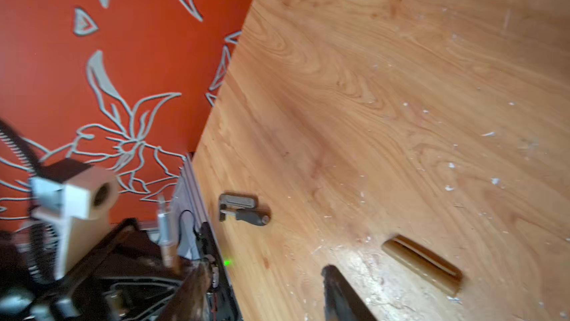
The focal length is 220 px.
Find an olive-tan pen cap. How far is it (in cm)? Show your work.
Location: (420, 264)
Endpoints: (416, 273), (432, 251)
Span in pixels = √((432 − 416)² + (273 − 251)²) = 27 px
True span ≈ 2.3 cm
Depth = focal length × true span ÷ span in pixels = 220 × 2.3 ÷ 27 = 18.7 cm
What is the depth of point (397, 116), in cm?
22.1
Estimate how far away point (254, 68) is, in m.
0.419
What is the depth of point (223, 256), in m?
0.454
